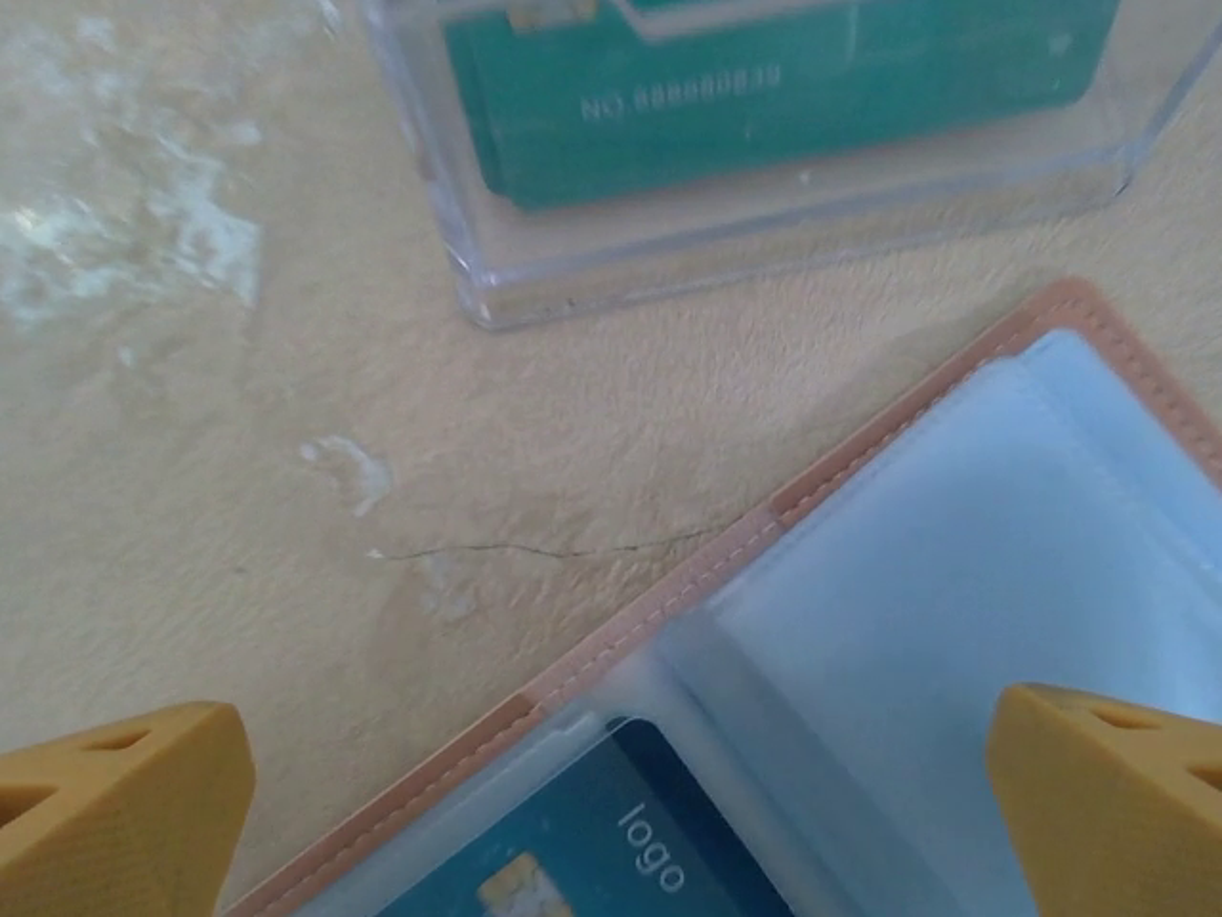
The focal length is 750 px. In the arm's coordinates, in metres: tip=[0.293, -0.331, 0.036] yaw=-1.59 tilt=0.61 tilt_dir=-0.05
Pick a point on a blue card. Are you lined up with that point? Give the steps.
Blue card: pixel (573, 870)
Where the gripper would land, going straight down: (608, 714)
Offset right in the image ≈ -0.005 m
Offset up in the image ≈ -0.020 m
Image right, in the arm's axes = (cos(yaw), sin(yaw)) = (cos(-1.59), sin(-1.59)) = (-0.019, -1.000)
Image up, in the arm's axes = (-sin(yaw), cos(yaw)) = (1.000, -0.019)
Move = offset right × image right + offset up × image up = -0.005 × (-0.019, -1.000) + (-0.020) × (1.000, -0.019) = (-0.020, 0.005) m
New position = tip + move = (0.293, -0.331) + (-0.020, 0.005) = (0.273, -0.326) m
Distance to move = √((-0.020)² + 0.005²) = 0.021 m
Lined up (within 0.02 m)? 0.021 ≥ 0.02, so no
